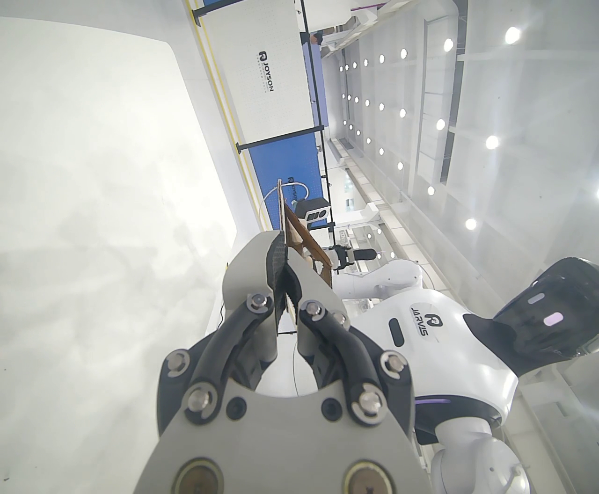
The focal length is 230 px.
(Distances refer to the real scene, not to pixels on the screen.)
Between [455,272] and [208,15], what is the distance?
614.5 cm

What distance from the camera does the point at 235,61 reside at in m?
2.500

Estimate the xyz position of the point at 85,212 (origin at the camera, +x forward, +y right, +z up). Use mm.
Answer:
(284, -266, 51)

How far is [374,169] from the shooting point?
734.5 cm

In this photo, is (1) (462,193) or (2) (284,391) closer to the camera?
(2) (284,391)

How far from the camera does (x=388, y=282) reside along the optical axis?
0.642 meters

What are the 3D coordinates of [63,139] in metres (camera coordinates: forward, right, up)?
(0.261, -0.282, 0.142)

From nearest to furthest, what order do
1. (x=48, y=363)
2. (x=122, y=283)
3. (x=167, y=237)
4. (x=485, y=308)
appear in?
(x=48, y=363)
(x=122, y=283)
(x=167, y=237)
(x=485, y=308)

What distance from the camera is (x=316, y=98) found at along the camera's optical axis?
2.723m

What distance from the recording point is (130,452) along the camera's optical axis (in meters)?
0.287

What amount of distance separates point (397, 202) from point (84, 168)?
24.575ft

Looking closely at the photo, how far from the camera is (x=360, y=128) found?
24.590ft

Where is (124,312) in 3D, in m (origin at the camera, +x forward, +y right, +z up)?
(0.324, -0.242, -0.091)

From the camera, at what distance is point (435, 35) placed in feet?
13.447

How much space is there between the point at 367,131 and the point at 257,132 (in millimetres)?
5742

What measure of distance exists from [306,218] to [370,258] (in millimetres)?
136

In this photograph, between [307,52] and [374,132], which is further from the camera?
[374,132]

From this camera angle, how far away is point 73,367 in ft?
0.784

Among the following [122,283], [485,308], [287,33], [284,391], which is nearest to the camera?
[122,283]

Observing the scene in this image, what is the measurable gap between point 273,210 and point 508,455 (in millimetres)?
3615

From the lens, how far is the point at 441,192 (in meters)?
5.178

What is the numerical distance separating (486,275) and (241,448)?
581.2cm
